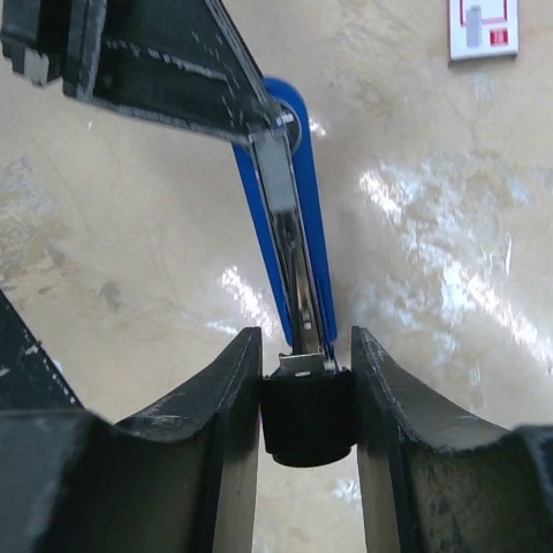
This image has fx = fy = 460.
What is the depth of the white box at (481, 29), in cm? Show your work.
Physical span: about 3.9 cm
Edges: (450, 30), (518, 28)
Apparent span = sqrt((518 - 450)^2 + (30 - 28)^2) = 68 px
Distance from the camera = focal length * physical span / apparent span = 460 * 3.9 / 68 = 26.4 cm
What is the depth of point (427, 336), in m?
0.272
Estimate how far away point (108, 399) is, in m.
0.322
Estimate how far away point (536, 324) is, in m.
0.258
